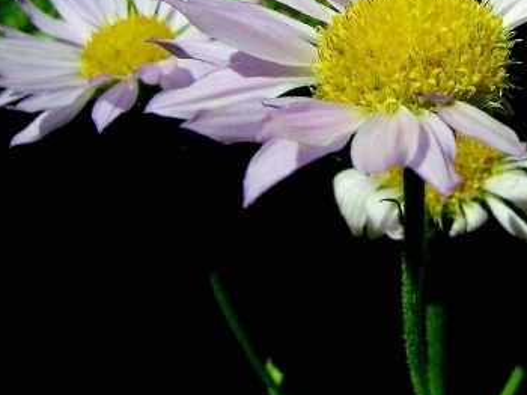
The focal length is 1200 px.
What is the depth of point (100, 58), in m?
0.125
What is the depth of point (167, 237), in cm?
15.1
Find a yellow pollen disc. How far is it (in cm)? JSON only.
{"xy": [413, 52], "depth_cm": 9.4}
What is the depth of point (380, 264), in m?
0.147
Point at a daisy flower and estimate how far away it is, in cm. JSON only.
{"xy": [374, 38], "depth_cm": 9.6}
